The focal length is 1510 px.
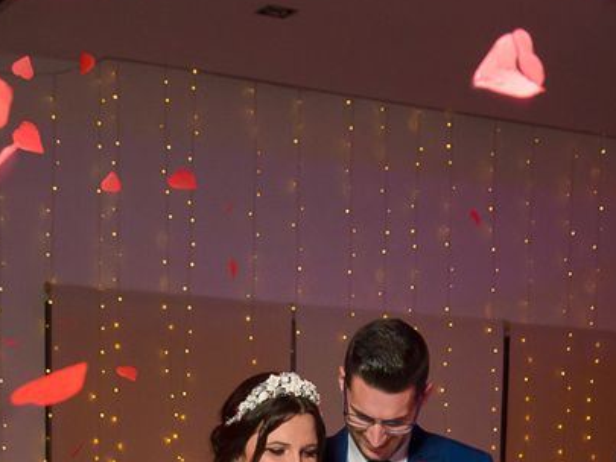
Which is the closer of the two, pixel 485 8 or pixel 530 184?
pixel 485 8

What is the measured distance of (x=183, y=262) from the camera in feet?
24.9

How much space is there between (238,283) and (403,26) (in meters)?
1.85

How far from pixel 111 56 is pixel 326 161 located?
1.36 m

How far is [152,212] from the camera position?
752cm

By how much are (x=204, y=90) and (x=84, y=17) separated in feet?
4.33

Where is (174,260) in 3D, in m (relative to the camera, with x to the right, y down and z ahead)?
(-0.67, 0.15, 7.55)

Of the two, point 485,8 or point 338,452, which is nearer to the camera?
point 338,452

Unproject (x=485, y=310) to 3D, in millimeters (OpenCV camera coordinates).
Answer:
(1003, 450, 8549)

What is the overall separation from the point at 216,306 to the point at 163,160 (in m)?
0.78

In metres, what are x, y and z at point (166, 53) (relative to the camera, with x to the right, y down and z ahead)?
(-0.68, -0.85, 7.25)

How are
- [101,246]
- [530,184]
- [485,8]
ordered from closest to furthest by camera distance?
[485,8]
[101,246]
[530,184]

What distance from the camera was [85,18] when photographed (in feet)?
21.4

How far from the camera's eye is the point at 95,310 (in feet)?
23.9

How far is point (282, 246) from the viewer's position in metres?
7.89

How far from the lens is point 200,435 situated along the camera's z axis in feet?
24.4

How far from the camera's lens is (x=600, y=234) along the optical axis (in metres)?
9.01

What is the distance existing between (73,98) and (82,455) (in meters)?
1.72

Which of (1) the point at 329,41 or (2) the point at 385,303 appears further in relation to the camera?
(2) the point at 385,303

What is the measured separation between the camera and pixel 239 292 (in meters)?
7.73

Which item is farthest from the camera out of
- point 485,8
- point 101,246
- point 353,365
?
point 101,246

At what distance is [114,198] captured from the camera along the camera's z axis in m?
7.43

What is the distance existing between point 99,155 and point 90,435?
1362 mm
